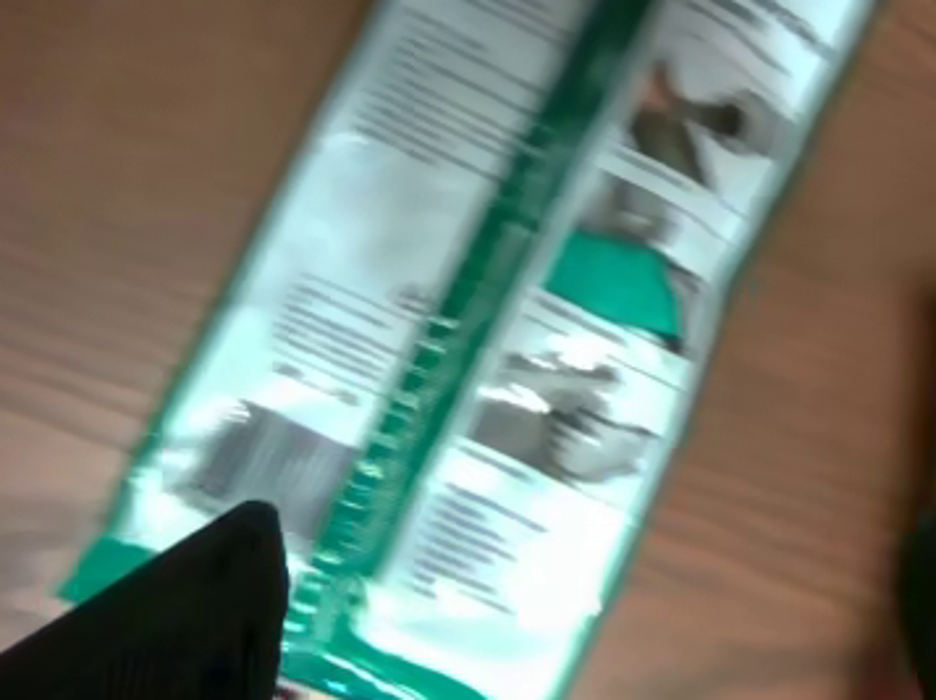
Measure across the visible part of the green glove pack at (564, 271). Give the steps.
True size ≈ 13.2 cm
Edge pixels: (306, 142), (711, 345)
Size in pixels = √((711 − 306)² + (345 − 142)²) = 453 px
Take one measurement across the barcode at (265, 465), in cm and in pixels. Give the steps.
True size ≈ 3.5 cm
Edge pixels: (216, 437), (330, 502)
Size in pixels = √((330 − 216)² + (502 − 437)²) = 131 px
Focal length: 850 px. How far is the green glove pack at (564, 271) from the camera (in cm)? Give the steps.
Distance = focal length × true size / size in pixels = 850 × 13.2 / 453 = 24.8 cm
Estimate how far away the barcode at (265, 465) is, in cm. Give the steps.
Distance = focal length × true size / size in pixels = 850 × 3.5 / 131 = 22.7 cm
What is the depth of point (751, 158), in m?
0.258
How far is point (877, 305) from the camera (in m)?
0.290
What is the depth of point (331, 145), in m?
0.237
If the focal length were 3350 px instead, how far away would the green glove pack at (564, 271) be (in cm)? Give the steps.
Distance = focal length × true size / size in pixels = 3350 × 13.2 / 453 = 97.6 cm
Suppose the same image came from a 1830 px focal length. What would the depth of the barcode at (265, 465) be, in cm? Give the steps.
Distance = focal length × true size / size in pixels = 1830 × 3.5 / 131 = 48.9 cm
